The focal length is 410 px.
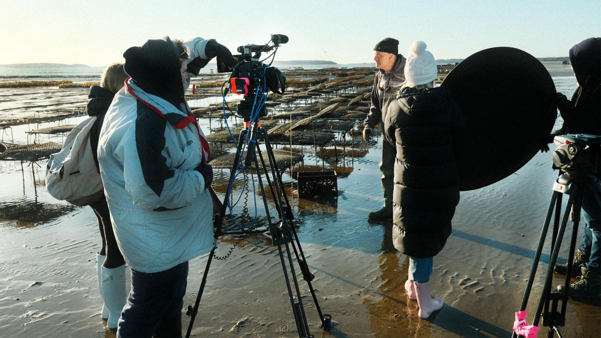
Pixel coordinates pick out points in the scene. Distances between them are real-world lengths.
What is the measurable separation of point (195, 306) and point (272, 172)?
98 cm

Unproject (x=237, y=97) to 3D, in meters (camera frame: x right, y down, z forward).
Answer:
(-4.07, -4.63, 26.22)

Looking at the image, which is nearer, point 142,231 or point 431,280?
point 142,231

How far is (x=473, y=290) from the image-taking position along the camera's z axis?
3.49m

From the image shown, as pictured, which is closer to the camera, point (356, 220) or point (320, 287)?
point (320, 287)

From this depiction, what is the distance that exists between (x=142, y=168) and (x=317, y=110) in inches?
504

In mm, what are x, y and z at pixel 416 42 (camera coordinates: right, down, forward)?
(855, -932, 2996)

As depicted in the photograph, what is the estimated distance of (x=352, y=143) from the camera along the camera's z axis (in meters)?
9.99

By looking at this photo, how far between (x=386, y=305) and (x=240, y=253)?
69.9 inches

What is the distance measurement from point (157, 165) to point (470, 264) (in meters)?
3.26

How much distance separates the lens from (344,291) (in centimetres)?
354

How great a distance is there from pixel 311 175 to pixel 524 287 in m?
3.57

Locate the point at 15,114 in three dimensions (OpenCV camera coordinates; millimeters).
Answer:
(-12685, -2416, 18141)

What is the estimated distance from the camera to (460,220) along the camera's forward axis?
5.19 metres

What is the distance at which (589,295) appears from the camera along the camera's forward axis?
10.8 ft

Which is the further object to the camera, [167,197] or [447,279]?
[447,279]

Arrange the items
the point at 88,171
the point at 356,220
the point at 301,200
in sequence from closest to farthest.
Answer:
the point at 88,171, the point at 356,220, the point at 301,200

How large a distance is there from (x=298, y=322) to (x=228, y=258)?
75.7 inches

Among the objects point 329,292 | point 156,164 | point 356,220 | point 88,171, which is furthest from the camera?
point 356,220

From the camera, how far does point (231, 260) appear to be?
429 centimetres

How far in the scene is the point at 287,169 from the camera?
840 centimetres

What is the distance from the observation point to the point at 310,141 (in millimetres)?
8148

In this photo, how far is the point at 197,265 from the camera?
13.5 feet
